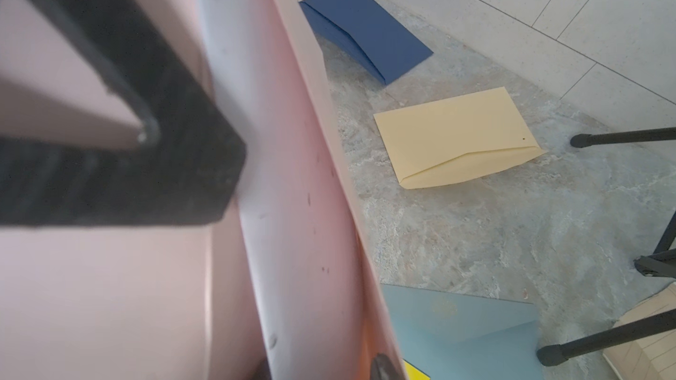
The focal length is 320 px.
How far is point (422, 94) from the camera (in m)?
0.50
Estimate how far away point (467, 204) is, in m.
0.43
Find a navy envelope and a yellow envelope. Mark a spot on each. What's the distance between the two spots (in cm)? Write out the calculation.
Navy envelope: at (347, 19), depth ≈ 55.6 cm
Yellow envelope: at (461, 138), depth ≈ 46.6 cm
Difference across the image ≈ 26.3 cm
Depth difference = 55.6 − 46.6 = 9.0 cm
Total distance = √(difference across the image² + depth difference²) = √(26.3² + 9.0²) = 27.8 cm
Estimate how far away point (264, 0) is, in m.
0.07
